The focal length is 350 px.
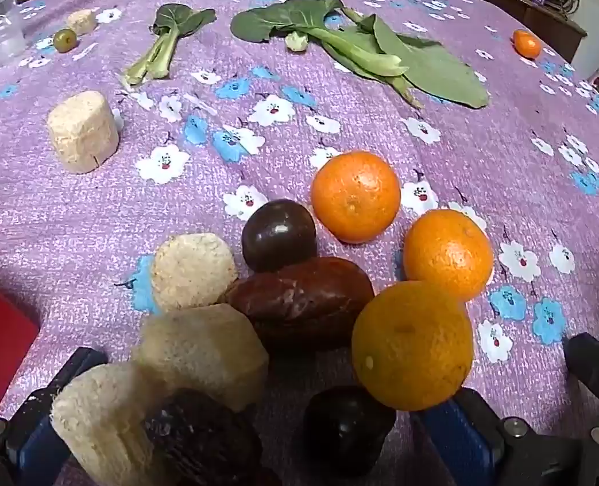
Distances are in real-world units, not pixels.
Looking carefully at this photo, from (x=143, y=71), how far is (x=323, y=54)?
129mm

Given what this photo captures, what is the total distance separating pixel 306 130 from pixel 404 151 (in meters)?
0.052

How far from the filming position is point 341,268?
0.104 m

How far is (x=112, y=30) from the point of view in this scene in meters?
0.257

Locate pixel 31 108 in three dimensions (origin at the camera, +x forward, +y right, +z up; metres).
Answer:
(0.183, -0.185, 0.098)

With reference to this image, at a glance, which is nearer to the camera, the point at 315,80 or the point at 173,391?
the point at 173,391

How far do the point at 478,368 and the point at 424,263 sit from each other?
48mm

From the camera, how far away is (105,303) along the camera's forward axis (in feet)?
0.380

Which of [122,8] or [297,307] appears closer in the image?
[297,307]

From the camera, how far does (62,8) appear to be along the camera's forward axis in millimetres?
298

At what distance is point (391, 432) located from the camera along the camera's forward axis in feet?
0.334

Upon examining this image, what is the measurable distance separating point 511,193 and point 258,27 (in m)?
0.221

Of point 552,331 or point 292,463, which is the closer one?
point 292,463

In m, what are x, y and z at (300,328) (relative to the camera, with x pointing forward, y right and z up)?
(0.096, 0.000, -0.024)

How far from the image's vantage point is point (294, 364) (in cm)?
11.2

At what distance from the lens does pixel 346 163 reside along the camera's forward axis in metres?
0.126

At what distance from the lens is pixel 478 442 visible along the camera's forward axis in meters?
0.066
